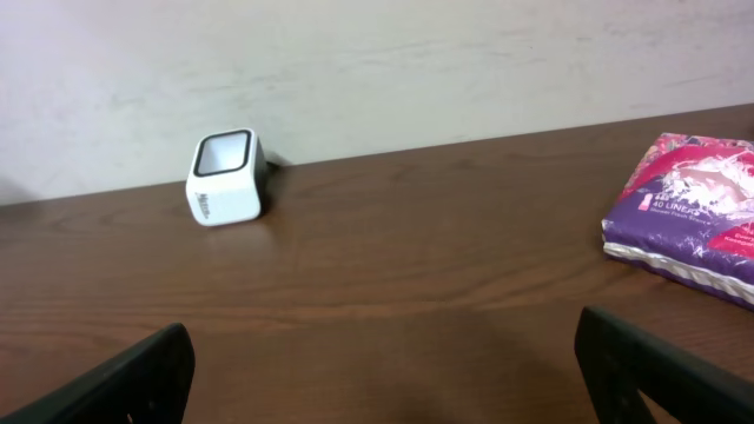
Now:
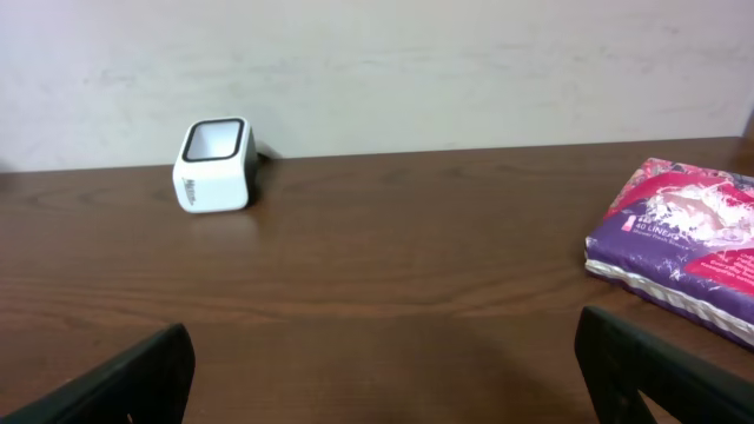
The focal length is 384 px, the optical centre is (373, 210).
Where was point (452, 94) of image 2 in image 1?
[456, 87]
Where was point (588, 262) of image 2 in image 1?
[606, 245]
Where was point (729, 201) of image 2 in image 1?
[751, 171]
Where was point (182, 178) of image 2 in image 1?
[195, 193]
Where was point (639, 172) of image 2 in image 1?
[653, 149]
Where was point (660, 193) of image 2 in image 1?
[676, 169]
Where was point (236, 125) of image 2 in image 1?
[243, 136]
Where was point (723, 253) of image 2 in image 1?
[748, 226]
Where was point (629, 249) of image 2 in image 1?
[648, 228]
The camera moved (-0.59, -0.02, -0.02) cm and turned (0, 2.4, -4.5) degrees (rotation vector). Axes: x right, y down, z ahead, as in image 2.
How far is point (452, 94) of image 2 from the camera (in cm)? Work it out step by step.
Match in image 1: (456, 87)
Lens distortion: small
With the camera's turn undone = (456, 87) rotated by (0, -2.4, 4.5) degrees = (449, 94)
Parallax in x = 449 - 452 = -3 px, too small to triangulate
Estimated depth ≈ 57.3 cm
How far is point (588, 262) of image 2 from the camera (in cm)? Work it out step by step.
Match in image 1: (606, 245)
Lens distortion: small
With the camera's turn undone = (606, 245) rotated by (0, -2.4, 4.5) degrees = (581, 261)
Parallax in x = 581 - 588 = -7 px, too small to triangulate
Estimated depth ≈ 33.5 cm
